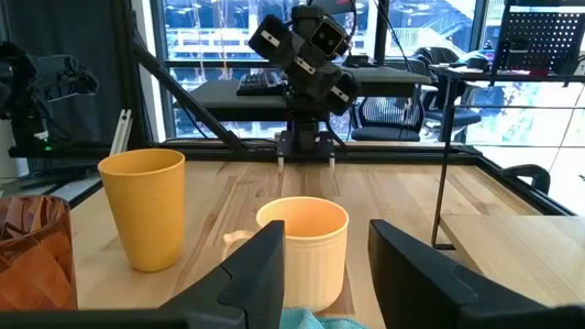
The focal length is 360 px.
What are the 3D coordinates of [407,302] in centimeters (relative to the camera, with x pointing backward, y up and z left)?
(-7.7, -3.0, -2.5)

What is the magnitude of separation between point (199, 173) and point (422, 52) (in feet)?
10.24

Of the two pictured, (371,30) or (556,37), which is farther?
(556,37)

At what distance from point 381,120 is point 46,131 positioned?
2.62 meters

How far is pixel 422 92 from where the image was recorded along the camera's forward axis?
10.354ft

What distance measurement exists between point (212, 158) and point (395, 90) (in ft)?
2.10

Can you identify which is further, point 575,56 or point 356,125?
point 356,125

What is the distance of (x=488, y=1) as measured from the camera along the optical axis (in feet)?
10.95

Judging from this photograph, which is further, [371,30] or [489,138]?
[489,138]

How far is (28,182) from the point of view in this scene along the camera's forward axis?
2.82 metres

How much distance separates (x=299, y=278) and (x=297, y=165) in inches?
17.71

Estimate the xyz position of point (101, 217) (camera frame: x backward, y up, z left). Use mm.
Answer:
(-527, -78, 282)

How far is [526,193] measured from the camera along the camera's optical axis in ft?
1.99

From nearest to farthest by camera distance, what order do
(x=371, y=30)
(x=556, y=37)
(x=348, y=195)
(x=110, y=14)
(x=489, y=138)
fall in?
(x=348, y=195) < (x=110, y=14) < (x=371, y=30) < (x=556, y=37) < (x=489, y=138)

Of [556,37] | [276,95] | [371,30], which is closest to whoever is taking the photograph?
[276,95]

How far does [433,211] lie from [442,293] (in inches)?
20.94

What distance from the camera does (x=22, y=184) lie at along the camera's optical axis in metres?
2.77

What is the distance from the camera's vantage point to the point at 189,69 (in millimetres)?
3730

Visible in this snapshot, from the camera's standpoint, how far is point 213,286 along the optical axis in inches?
2.55

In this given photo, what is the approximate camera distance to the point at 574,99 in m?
3.11

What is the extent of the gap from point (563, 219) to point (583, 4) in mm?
2267

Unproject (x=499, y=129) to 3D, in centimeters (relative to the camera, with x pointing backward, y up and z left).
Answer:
(-336.1, 33.3, -197.0)

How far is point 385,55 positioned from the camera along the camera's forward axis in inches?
61.55
